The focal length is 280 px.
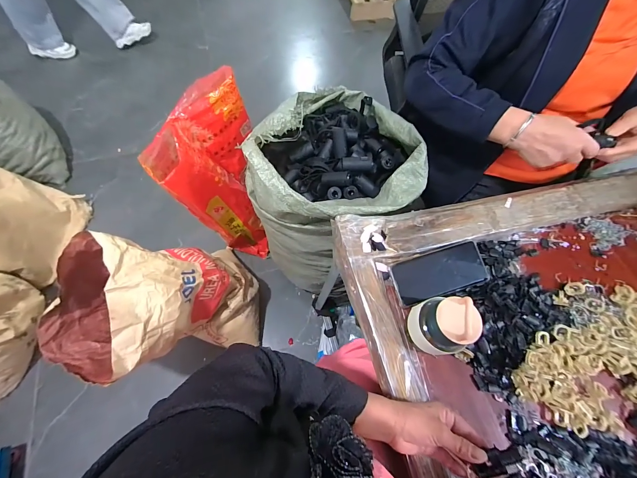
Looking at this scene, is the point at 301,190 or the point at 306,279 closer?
the point at 301,190

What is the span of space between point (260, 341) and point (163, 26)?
6.741 feet

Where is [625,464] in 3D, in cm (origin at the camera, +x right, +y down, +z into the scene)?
(42.7, 31.4, 38.7)

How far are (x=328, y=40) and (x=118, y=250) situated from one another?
198.3 centimetres

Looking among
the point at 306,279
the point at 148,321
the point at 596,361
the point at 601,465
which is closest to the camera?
the point at 601,465

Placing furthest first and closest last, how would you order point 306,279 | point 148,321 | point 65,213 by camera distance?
point 65,213, point 306,279, point 148,321

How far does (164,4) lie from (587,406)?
2831mm

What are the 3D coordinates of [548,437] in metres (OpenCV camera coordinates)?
(0.332, 0.287, 0.402)

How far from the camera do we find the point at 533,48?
480mm

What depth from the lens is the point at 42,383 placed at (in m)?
0.974

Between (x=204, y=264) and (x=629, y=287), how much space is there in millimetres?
921

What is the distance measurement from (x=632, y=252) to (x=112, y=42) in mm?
2523

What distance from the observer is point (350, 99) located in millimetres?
762

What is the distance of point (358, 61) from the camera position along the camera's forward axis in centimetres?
186.9

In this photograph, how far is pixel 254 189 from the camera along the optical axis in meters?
0.605

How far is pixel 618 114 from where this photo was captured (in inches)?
20.91

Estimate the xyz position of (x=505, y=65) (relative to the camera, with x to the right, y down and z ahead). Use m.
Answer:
(0.345, -0.320, 0.514)

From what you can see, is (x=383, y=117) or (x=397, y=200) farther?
(x=383, y=117)

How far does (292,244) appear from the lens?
0.731 metres

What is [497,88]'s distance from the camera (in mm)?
539

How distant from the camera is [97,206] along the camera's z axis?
1291 mm

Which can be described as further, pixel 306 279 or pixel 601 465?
pixel 306 279

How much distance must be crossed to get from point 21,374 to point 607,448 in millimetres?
1544
